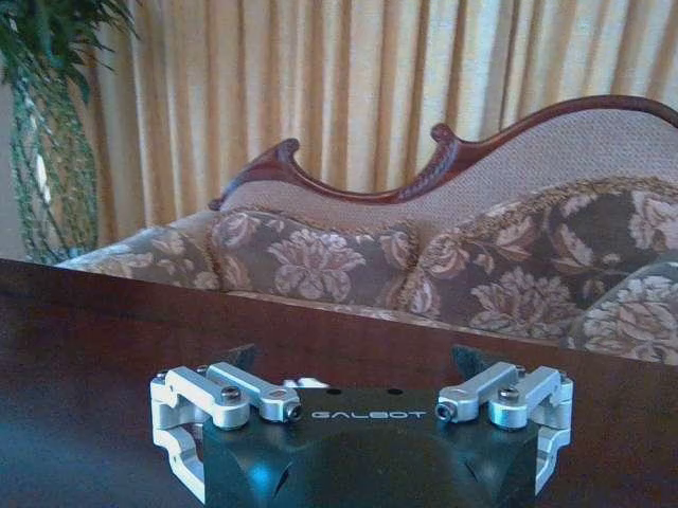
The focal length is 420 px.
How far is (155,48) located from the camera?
6.940ft

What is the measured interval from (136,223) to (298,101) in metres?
1.218

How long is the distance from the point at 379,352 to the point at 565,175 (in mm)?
1205

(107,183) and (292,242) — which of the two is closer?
(292,242)

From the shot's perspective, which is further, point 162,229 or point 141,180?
point 141,180

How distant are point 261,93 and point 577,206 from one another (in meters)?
1.556

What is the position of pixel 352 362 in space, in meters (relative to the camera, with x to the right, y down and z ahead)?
(0.014, 0.083, 0.324)

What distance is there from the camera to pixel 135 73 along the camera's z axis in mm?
2173

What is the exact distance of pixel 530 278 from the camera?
115.6 centimetres

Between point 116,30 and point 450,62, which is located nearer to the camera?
point 450,62

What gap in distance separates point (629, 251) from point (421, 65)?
3.910 feet

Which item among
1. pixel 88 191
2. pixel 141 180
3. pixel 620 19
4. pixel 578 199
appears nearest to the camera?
pixel 578 199

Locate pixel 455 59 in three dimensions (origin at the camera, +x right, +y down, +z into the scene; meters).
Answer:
(0.521, -0.851, 1.773)

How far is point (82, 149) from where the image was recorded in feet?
5.762

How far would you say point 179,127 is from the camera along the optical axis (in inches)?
87.03

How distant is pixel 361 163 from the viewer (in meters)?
2.028

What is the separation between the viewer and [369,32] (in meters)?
1.841

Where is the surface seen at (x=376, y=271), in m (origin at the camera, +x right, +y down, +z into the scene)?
(0.137, 0.048, 1.340)

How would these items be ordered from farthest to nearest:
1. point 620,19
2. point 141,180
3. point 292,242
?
point 141,180 → point 620,19 → point 292,242

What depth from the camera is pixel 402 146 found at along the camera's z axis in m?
1.957

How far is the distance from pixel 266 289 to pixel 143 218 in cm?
142.6

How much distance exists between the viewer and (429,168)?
1468 millimetres

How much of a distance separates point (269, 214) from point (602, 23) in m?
1.529
